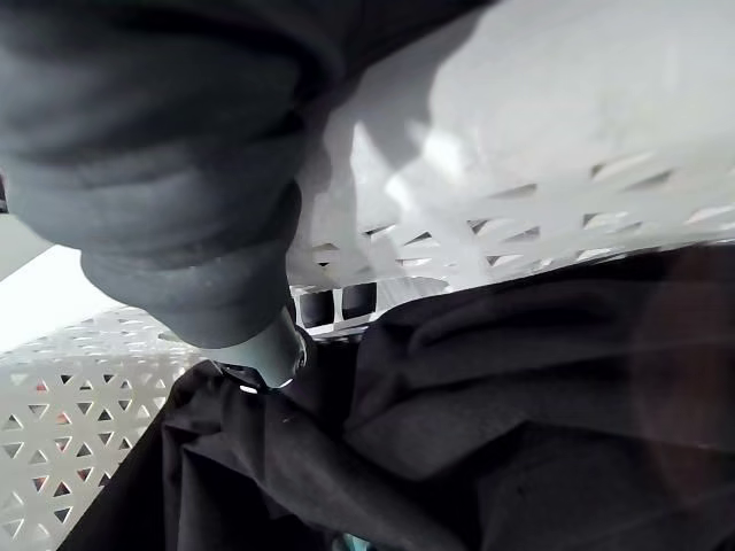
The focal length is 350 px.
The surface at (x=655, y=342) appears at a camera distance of 0.115 metres.
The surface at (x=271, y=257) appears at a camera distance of 0.068 metres.
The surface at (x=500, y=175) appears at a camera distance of 0.067 metres.
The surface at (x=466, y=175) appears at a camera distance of 0.068 metres.
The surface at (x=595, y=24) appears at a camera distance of 0.046 metres.
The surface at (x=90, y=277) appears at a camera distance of 0.066 metres.
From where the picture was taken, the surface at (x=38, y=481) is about 0.188 metres away.
